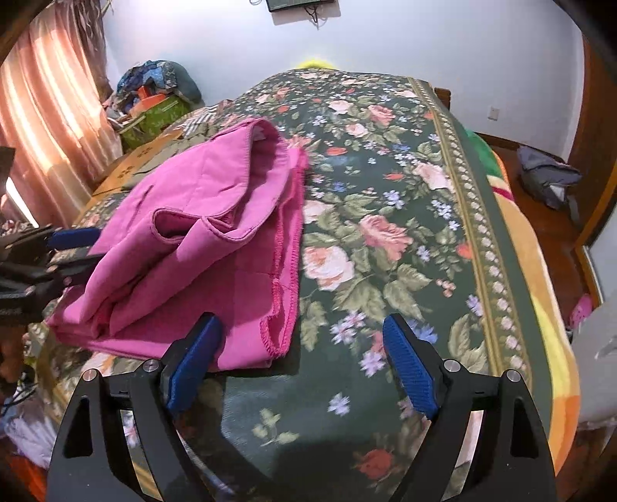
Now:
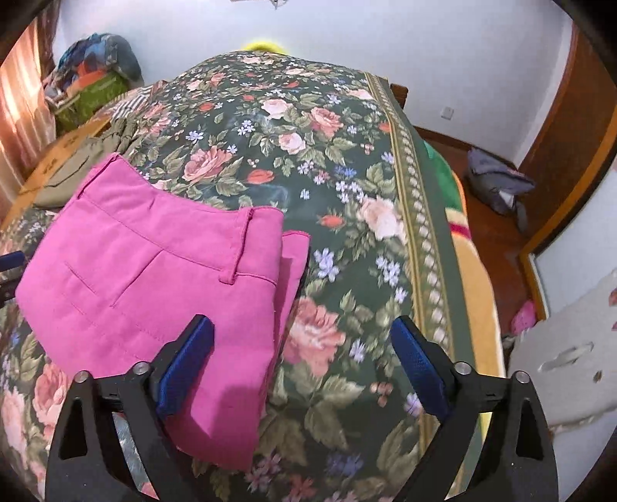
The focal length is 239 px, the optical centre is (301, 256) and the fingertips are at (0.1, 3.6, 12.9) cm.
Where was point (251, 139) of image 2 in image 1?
[324, 128]
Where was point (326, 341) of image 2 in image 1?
[398, 239]
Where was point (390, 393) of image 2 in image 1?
[453, 290]
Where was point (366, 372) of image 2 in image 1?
[431, 270]
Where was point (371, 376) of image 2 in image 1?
[436, 274]
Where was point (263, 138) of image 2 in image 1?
[334, 127]
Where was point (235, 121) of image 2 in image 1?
[309, 116]
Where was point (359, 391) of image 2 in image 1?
[427, 282]
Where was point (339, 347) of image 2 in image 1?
[408, 245]
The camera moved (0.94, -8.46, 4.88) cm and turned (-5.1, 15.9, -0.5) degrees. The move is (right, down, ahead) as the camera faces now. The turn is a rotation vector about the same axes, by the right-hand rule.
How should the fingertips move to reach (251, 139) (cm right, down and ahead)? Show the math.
Match in image 1: (324, 128)
Lens distortion: too large to triangulate
Estimated depth ≈ 25.6 cm
Right of the camera ≈ -6.0 cm
Down from the camera ≈ -13.9 cm
From the fingertips = (right, down, depth) - fingertips = (-6.0, -13.9, 25.6) - (0.1, 3.6, 12.9) = (-6.1, -17.5, 12.7) cm
Would closing now pinch that exact spot? no
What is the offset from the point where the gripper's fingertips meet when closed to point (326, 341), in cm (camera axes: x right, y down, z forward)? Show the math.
Match in image 1: (398, 239)
Lens distortion: small
Corrected for the turn = (398, 239) rotated by (5.1, -15.9, 0.5) degrees = (328, 220)
Shift in y = 220 - 341 = -121 px
Pixels from centre = 220 - 256 = -36 px
Depth = (focal length * move down - pixels from centre * move ahead) / shift = (239 * (-8.46) - (-36) * 4.88) / (-121) = (-2021.94 - (-175.68)) / (-121) = -1846.26 / (-121) = 15.3 cm
Right of the camera ≈ 1.7 cm
Down from the camera ≈ 5.7 cm
From the fingertips = (right, down, depth) - fingertips = (1.7, 5.7, 15.3) - (0.1, 3.6, 12.9) = (1.6, 2.1, 2.4) cm
Would closing now pinch that exact spot? no
